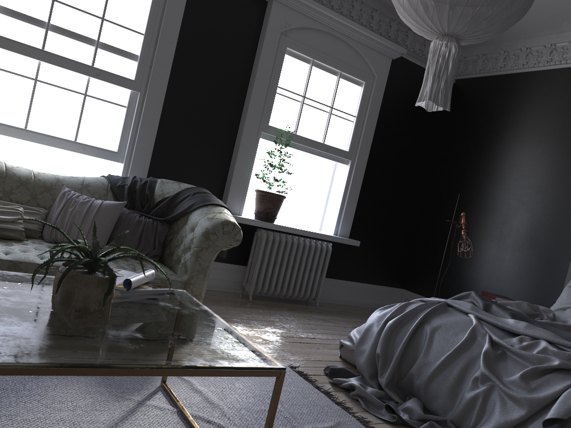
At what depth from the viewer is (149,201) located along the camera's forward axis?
14.2 feet

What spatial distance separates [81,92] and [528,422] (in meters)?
4.46

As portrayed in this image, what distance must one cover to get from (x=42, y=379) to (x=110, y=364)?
129 centimetres

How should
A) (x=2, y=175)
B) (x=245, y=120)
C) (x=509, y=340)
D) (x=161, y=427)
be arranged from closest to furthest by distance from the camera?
(x=161, y=427) < (x=509, y=340) < (x=2, y=175) < (x=245, y=120)

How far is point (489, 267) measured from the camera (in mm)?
6295

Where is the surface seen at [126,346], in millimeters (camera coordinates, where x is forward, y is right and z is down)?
(1704, -549, 422)

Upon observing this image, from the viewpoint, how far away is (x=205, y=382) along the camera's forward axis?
9.83 ft

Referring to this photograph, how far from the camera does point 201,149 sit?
541 cm

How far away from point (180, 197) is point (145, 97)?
126cm

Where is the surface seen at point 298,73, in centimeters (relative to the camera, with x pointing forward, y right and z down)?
(579, 15, -176)

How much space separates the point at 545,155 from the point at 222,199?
388 centimetres

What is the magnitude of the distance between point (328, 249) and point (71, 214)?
315 cm

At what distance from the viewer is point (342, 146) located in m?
6.30

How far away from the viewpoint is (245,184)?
560 centimetres

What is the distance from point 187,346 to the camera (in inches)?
72.7

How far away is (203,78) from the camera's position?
5291 mm

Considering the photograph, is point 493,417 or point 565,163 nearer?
point 493,417

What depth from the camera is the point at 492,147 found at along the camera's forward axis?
21.5 ft

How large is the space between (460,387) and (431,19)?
222 cm

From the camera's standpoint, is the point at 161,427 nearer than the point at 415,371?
Yes

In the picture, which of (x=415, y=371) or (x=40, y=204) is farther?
(x=40, y=204)

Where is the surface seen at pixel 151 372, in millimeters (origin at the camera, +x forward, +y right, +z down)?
(1589, -431, 478)

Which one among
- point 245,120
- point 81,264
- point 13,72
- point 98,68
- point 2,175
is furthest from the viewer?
point 245,120
